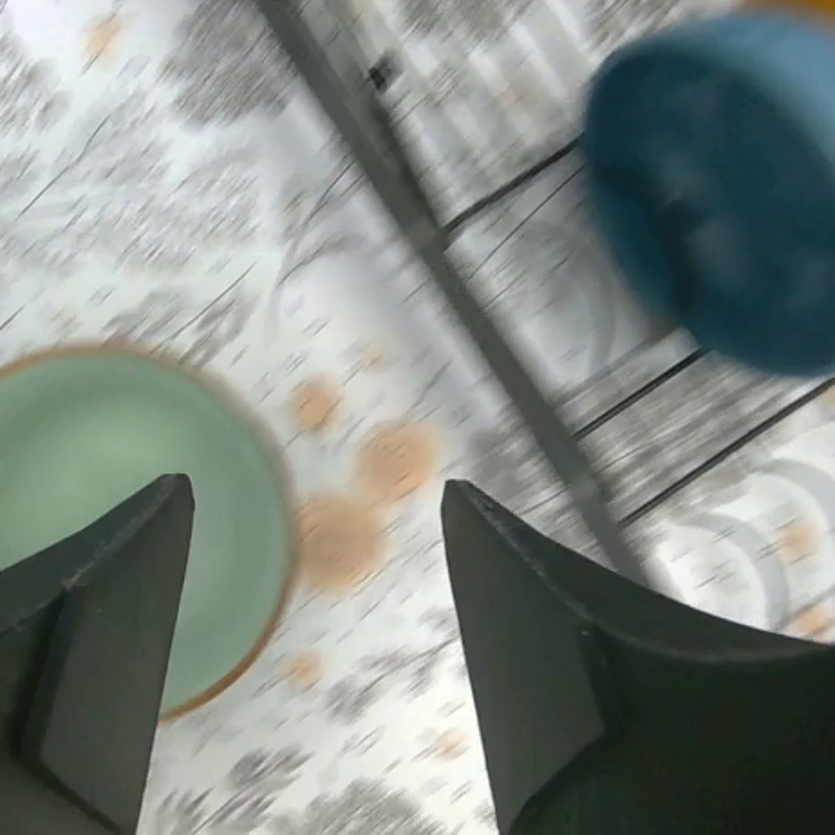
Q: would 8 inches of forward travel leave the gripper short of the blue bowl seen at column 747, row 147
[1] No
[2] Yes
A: 1
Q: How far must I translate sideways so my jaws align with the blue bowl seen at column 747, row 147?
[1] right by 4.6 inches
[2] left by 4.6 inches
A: 1
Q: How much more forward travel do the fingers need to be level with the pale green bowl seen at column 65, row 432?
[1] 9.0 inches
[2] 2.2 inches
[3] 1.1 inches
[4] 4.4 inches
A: 2
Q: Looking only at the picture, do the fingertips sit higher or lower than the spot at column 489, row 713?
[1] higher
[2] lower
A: 1
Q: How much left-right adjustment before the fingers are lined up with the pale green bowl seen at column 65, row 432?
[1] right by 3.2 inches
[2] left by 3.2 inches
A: 2
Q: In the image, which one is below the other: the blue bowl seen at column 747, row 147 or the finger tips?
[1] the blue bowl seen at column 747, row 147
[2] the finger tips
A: 2
